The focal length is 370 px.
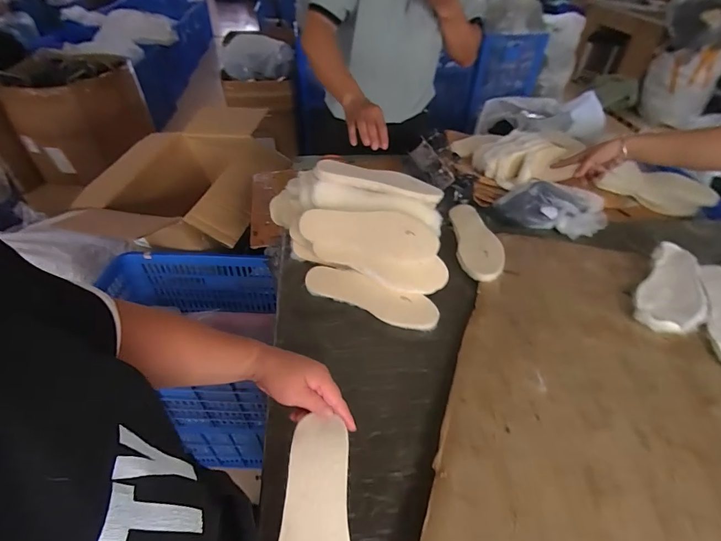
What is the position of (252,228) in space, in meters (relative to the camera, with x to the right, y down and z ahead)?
(-0.279, -0.107, 0.956)

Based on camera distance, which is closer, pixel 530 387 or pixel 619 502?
pixel 619 502

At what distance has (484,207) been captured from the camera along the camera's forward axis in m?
1.006

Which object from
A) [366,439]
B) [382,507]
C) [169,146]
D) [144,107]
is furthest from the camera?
[144,107]

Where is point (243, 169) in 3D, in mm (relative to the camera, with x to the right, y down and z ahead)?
(-427, -369, 1351)

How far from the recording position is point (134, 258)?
1121mm

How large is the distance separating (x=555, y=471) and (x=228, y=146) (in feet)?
4.445

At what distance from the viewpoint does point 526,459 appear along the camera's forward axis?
50.3 centimetres

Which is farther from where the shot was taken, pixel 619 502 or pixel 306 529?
pixel 619 502

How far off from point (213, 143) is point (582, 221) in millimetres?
1226

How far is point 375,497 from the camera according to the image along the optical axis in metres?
0.513

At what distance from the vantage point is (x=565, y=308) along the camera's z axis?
0.700 m

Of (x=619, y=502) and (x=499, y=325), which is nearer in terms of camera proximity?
(x=619, y=502)

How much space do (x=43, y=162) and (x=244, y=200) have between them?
1.814 m

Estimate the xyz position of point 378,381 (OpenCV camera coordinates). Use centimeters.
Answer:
(3.1, 19.0, 63.4)

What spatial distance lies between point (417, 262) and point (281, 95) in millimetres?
2066

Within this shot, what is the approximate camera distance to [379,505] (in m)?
0.505

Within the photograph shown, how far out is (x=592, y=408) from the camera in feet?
1.817

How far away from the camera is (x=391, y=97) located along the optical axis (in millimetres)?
1198

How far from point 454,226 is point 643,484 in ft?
1.948

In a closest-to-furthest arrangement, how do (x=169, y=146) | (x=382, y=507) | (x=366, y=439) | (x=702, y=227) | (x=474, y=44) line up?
(x=382, y=507), (x=366, y=439), (x=702, y=227), (x=474, y=44), (x=169, y=146)

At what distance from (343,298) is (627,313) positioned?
536 millimetres

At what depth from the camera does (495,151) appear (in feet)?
3.356
